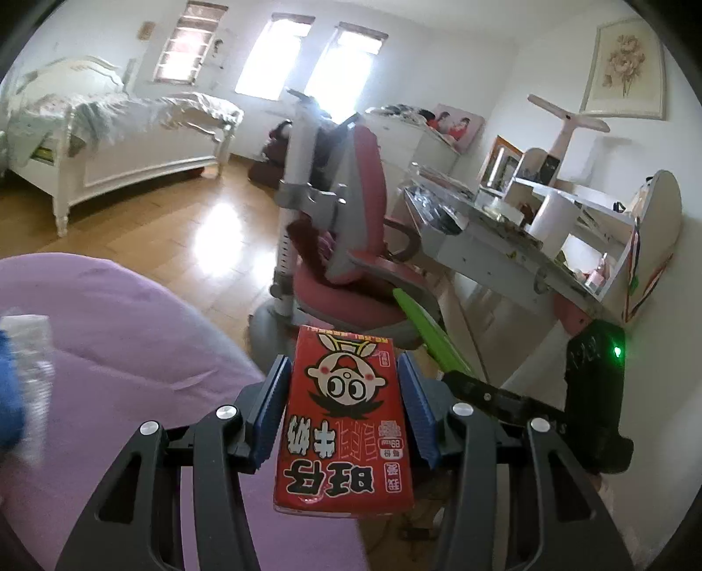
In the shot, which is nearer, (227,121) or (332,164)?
(227,121)

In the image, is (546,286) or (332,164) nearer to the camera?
(546,286)

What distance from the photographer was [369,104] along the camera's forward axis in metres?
2.71

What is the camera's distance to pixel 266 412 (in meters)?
0.08

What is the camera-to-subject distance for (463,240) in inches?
18.75

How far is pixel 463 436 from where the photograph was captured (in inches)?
2.60

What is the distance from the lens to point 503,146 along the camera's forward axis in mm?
1039

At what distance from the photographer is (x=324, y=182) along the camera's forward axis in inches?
112.56

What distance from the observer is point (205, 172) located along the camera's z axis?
234.9cm

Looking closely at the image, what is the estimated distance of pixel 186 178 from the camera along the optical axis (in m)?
2.07

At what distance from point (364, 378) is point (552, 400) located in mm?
675

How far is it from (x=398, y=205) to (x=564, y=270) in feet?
2.50

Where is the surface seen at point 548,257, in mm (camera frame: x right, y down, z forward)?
(329, -58, 342)

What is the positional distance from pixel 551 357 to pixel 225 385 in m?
0.66

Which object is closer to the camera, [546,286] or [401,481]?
[401,481]

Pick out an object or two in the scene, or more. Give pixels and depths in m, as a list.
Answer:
- red milk carton [344,428]: 0.089 m
- pink desk chair [351,246]: 0.608 m
- purple round table [114,334]: 0.170 m

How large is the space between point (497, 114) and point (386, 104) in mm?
1349

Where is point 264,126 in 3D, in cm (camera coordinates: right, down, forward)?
(-104.4, -219.3, 294.1)
